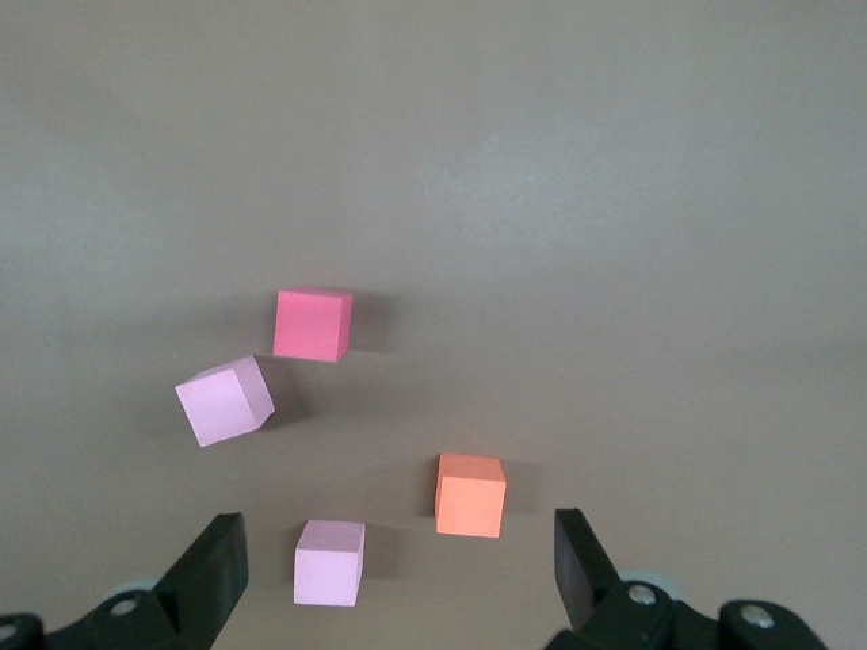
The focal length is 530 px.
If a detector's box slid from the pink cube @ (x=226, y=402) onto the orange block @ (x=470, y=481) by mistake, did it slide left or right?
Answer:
right
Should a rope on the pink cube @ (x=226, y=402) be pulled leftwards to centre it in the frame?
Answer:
no
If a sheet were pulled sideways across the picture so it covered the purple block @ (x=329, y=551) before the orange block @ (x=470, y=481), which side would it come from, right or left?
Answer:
left
